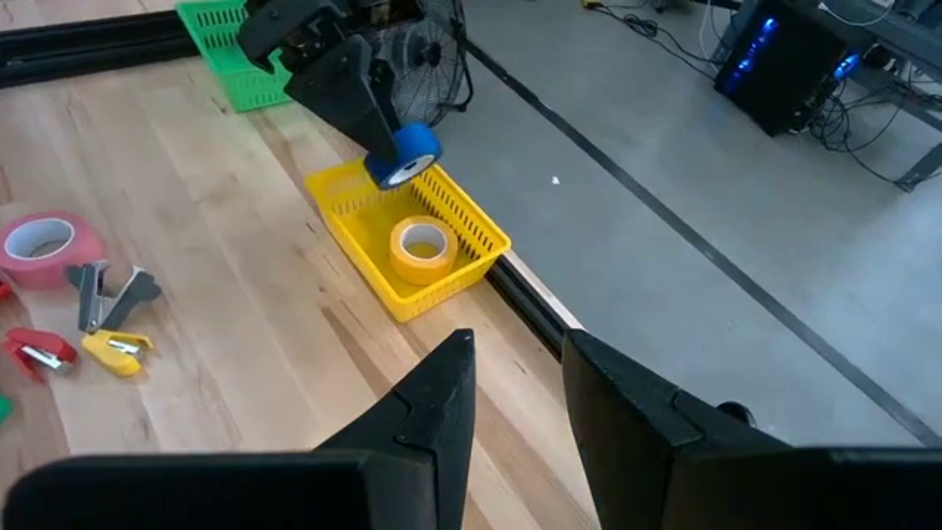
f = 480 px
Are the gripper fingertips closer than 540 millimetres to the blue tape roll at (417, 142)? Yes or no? yes
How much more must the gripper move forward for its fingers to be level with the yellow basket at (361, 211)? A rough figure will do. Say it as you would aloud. three hundred forty-four millimetres
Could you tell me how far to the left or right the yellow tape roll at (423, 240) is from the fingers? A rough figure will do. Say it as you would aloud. left by sixty-four millimetres
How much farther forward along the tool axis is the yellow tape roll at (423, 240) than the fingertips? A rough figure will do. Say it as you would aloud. three hundred twenty-four millimetres
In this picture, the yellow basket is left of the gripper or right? left
